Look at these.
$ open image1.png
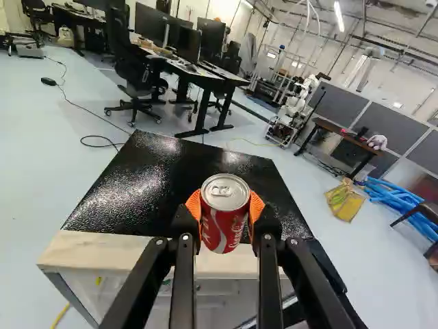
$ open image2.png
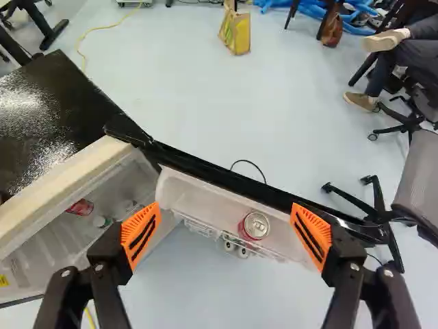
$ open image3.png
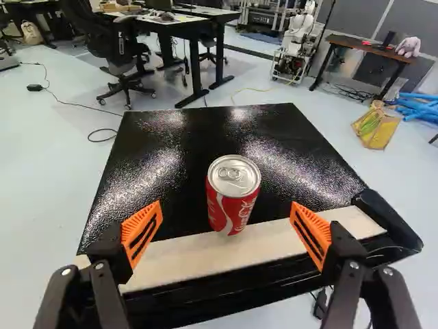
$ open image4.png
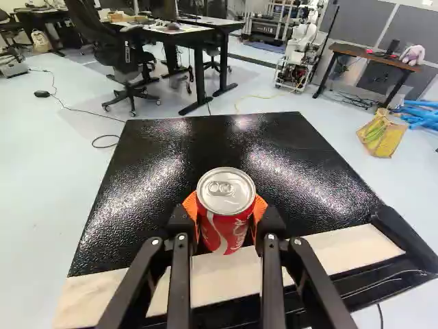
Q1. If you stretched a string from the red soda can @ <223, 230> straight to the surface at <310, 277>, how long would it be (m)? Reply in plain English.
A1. Approximately 0.08 metres.

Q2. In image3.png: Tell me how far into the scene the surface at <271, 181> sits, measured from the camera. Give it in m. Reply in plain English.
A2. About 0.29 metres.

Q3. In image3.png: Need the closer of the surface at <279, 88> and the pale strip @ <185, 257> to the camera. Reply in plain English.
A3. Looks like the pale strip @ <185, 257>.

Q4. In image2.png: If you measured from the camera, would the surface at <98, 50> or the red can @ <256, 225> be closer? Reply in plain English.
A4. Looks like the red can @ <256, 225>.

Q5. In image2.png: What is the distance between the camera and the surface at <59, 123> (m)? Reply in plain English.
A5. The camera is 0.32 metres from the surface at <59, 123>.

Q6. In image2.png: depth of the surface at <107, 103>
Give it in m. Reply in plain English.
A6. About 0.35 metres from the camera.

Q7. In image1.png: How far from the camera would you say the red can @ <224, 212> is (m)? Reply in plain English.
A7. 0.17 metres.

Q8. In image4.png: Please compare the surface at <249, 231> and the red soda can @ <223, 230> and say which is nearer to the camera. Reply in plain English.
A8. I'd say the red soda can @ <223, 230>.

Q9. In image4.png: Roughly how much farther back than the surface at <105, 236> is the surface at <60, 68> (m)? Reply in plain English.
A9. Just about 2.59 metres.

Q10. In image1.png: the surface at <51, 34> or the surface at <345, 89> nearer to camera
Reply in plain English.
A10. The surface at <345, 89> is in front.

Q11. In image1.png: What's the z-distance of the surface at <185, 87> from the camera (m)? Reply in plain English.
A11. I'd estimate 3.21 metres.

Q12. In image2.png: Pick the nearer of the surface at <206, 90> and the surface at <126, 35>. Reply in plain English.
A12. The surface at <206, 90>, I think.

